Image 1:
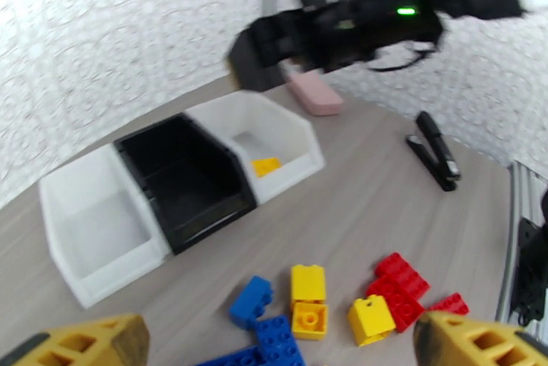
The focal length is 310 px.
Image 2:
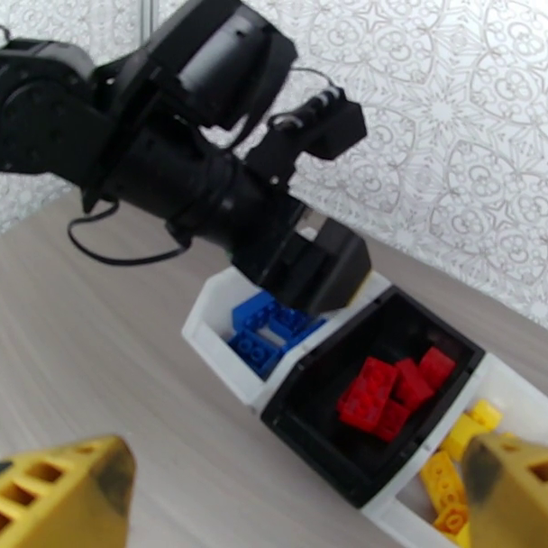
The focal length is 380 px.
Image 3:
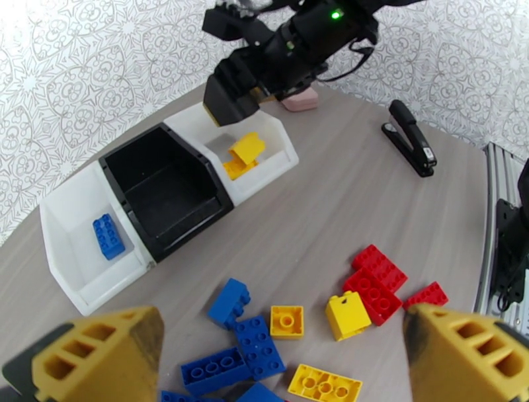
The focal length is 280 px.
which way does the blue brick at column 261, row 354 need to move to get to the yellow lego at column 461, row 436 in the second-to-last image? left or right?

right

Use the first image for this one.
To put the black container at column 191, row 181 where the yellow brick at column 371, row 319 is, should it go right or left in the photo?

right

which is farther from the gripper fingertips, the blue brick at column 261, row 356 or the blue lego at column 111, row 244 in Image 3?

the blue lego

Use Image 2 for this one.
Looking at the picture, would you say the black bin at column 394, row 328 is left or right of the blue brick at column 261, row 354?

right

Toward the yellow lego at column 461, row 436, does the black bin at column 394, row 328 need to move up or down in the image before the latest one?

down

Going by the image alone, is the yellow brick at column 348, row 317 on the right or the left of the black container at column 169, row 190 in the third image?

right

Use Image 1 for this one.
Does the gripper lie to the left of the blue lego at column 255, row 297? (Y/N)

N

